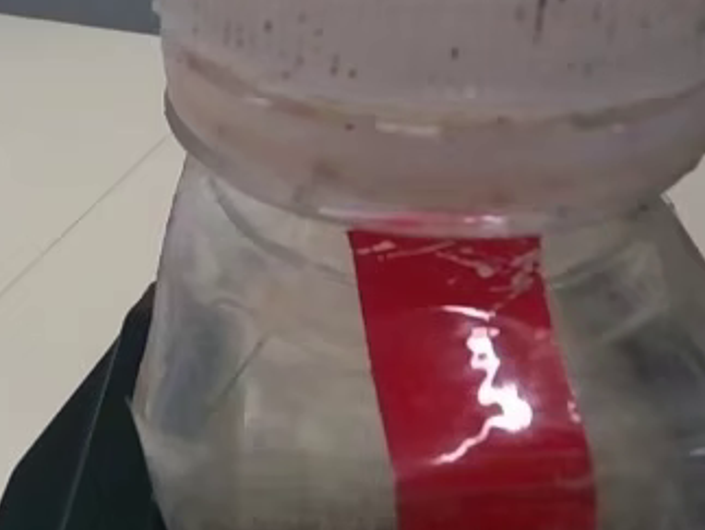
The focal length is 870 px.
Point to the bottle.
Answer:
[465,332]

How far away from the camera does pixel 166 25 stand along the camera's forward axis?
0.061 meters

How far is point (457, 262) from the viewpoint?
2.31 inches

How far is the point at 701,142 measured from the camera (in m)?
0.063

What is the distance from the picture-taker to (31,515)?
0.062 m

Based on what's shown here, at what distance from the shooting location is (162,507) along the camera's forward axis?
61 millimetres
